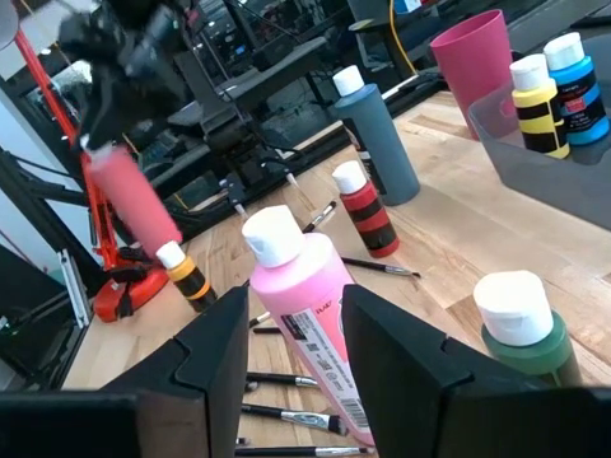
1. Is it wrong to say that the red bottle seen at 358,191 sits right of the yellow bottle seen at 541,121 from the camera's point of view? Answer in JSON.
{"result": "yes"}
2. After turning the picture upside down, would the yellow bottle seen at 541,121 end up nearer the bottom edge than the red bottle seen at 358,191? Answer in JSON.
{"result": "yes"}
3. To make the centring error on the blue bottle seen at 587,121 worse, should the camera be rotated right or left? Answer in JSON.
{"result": "left"}
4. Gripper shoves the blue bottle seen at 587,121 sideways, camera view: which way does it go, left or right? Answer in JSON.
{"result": "right"}
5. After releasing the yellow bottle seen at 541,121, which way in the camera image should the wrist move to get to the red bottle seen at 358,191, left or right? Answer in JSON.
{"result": "left"}
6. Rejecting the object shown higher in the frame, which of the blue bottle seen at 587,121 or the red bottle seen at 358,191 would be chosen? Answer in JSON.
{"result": "the red bottle"}
